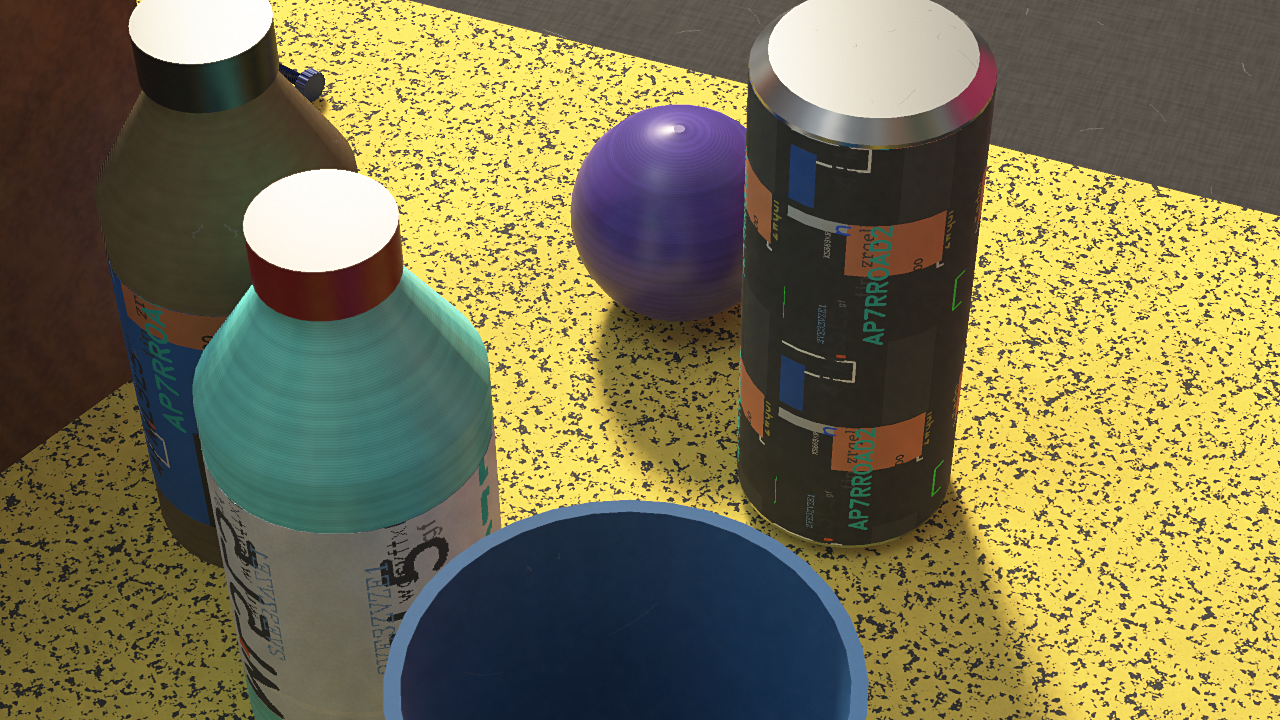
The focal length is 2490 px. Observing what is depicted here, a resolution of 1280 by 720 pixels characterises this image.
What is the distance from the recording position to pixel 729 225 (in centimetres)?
62.9

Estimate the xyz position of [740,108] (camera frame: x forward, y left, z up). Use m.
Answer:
(0.730, -0.029, 0.074)

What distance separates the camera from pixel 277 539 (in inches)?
19.90

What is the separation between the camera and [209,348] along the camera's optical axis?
0.511 m

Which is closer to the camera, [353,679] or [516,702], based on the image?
[516,702]

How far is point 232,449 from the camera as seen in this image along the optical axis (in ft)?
1.627

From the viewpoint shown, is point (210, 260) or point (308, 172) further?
point (210, 260)

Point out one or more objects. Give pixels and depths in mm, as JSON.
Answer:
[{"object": "can", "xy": [858, 263], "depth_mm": 538}]

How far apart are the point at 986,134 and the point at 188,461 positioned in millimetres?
199

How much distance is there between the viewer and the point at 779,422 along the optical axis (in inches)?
22.92

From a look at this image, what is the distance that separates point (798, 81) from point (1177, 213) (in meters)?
0.208

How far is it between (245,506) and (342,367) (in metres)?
0.040

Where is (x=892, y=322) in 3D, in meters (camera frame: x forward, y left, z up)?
(0.551, -0.056, 0.008)

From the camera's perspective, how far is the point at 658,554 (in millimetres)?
474

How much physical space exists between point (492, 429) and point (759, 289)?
0.077 metres

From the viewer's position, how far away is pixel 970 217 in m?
0.544

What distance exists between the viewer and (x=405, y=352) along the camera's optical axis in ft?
1.612

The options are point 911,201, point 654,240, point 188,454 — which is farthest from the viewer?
point 654,240
